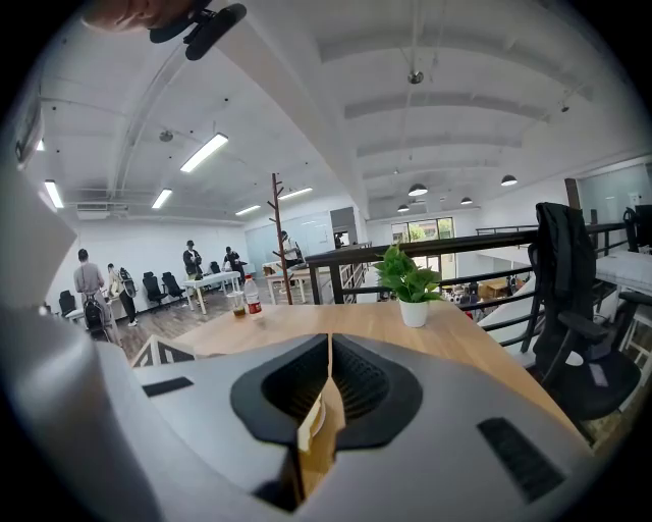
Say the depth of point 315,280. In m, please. Around 0.981 m.
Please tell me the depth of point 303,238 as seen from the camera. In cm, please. Around 606.9 cm.
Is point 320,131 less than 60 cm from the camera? No.
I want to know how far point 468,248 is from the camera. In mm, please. Around 668 mm.
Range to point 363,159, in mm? Around 4263 mm.
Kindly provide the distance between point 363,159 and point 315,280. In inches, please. Around 187.3 in.
